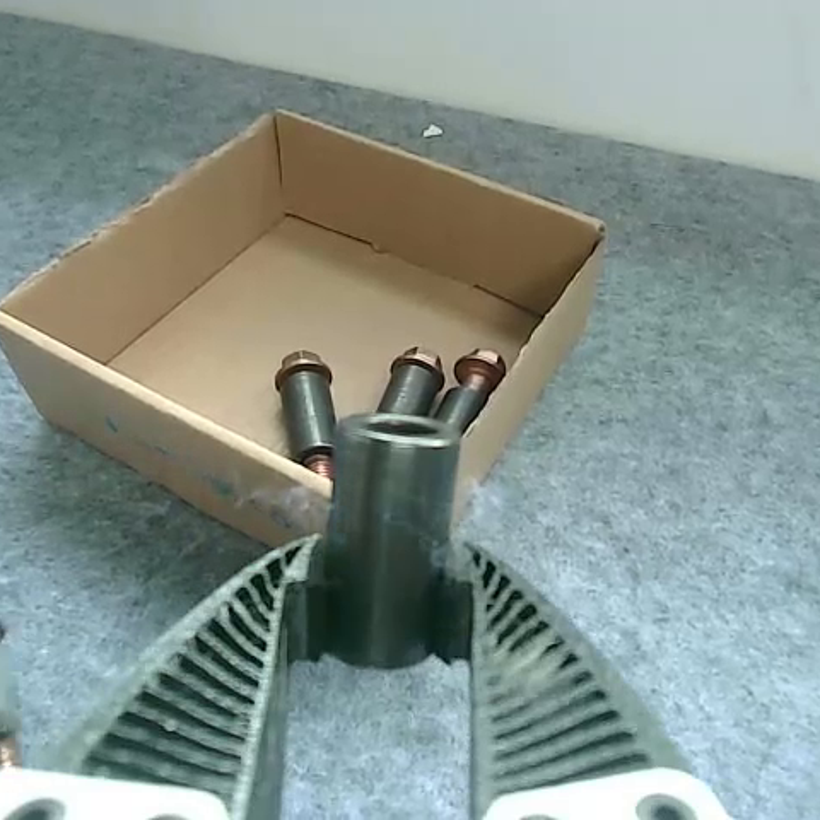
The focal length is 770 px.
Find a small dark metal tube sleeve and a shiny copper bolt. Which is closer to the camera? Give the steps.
Small dark metal tube sleeve: pixel (388, 538), depth ≈ 10.7 cm
Shiny copper bolt: pixel (304, 376), depth ≈ 27.1 cm
Comparison: 10.7 < 27.1
Answer: small dark metal tube sleeve
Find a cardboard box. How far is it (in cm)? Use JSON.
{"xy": [315, 238], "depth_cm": 35.0}
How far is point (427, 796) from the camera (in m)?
0.20
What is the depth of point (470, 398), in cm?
26.9
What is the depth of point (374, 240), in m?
0.34
